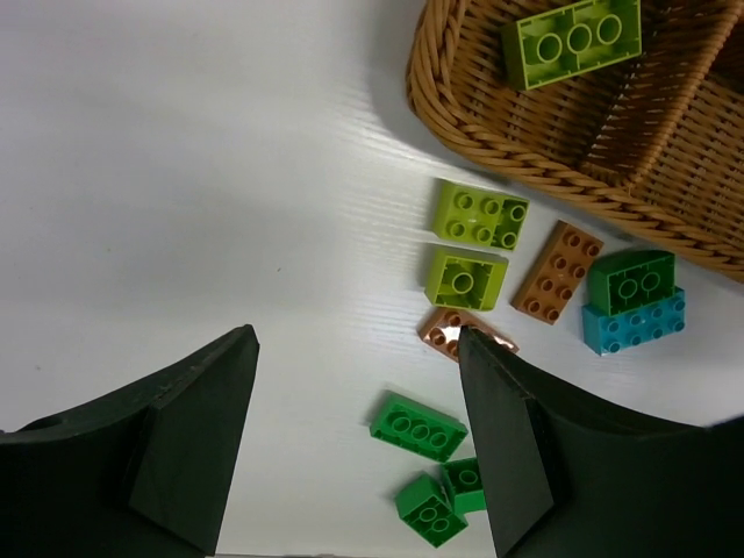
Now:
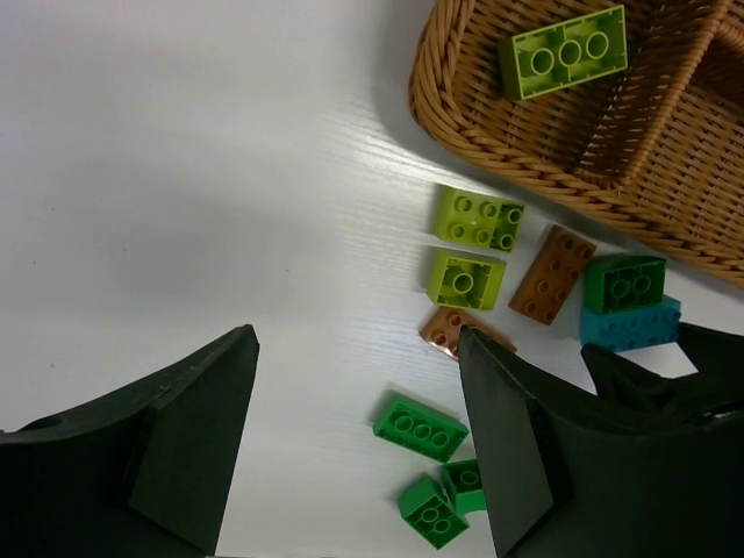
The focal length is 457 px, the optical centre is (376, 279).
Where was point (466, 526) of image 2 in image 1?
[465, 524]
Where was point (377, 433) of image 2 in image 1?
[373, 433]
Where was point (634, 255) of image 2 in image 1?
[642, 251]
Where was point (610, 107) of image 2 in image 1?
[622, 96]
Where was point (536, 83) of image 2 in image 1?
[542, 71]
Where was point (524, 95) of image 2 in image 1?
[529, 85]
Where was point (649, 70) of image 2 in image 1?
[665, 56]
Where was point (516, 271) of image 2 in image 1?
[519, 269]
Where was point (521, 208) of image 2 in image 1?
[524, 205]
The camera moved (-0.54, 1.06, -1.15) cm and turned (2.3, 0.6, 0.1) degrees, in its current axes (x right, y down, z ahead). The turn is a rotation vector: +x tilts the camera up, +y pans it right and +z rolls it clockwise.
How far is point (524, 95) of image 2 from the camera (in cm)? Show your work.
In image 1: (529, 85)
Lens distortion: small
With the camera's turn undone = (529, 85) rotated by (-2.3, -0.6, -0.1) degrees = (521, 107)
Parallax in y = 107 − 95 = 12 px
Pixels from centre = 107 − 279 = -172 px
Depth = (focal length × move down − pixels from centre × move ahead) ÷ parallax = (457 × 1.06 − (-172) × (-1.15)) ÷ 12 = (484.42 − 197.8) ÷ 12 = 286.62 ÷ 12 = 23.9 cm
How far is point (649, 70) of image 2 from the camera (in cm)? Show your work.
In image 1: (665, 56)
Lens distortion: small
With the camera's turn undone = (665, 56) rotated by (-2.3, -0.6, -0.1) degrees = (653, 79)
Parallax in y = 79 − 70 = 9 px, too small to triangulate
Depth ≈ 24.5 cm
